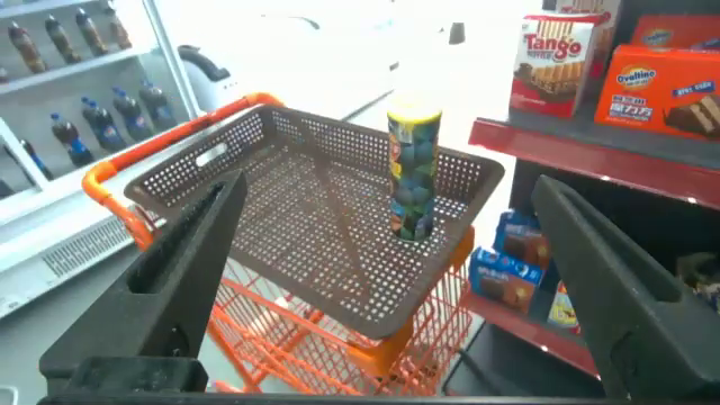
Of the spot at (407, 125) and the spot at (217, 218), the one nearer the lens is the spot at (217, 218).
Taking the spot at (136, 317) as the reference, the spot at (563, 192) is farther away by 4.2 cm.
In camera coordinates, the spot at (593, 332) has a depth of 9.4 cm.
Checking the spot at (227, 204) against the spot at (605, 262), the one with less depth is the spot at (605, 262).
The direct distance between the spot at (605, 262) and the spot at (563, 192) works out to 3.1 cm.
